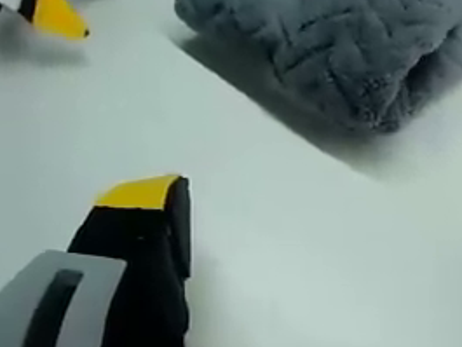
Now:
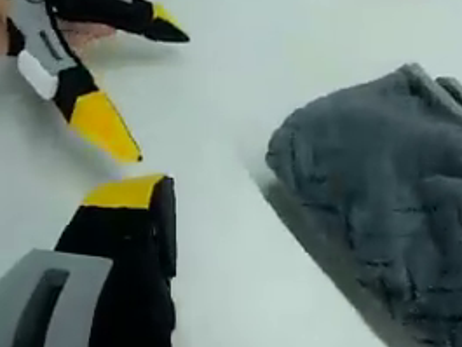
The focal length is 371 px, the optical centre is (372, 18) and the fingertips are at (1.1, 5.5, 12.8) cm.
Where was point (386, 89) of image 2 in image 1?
out of view
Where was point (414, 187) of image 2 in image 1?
out of view
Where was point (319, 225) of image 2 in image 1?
[220, 38]
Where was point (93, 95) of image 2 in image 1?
out of view
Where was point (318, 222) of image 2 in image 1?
[218, 36]
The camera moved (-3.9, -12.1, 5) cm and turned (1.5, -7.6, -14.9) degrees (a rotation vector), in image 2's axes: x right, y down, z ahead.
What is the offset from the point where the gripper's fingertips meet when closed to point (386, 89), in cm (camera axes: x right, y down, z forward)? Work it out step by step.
In image 1: out of view, so can't triangulate
Estimated depth ≈ 26.4 cm
Right of the camera = (x - centre x) × depth / focal length = (386 - 372) × 26.4 / 371 = 1.0 cm
Down from the camera = (y - centre y) × depth / focal length = (89 - 18) × 26.4 / 371 = 5.1 cm
Offset = (right, down, depth) - fingertips = (1.0, 5.1, 26.4) - (1.1, 5.5, 12.8) = (-0.1, -0.4, 13.6) cm
Would the fingertips close on that exact spot? no
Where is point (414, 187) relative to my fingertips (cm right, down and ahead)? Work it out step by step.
In image 1: out of view, so can't triangulate
Estimated depth ≈ 18.6 cm
Right of the camera ≈ 2.3 cm
Down from the camera ≈ 9.2 cm
Offset = (right, down, depth) - fingertips = (2.3, 9.2, 18.6) - (1.1, 5.5, 12.8) = (1.2, 3.7, 5.8) cm
Would the fingertips close on that exact spot? no
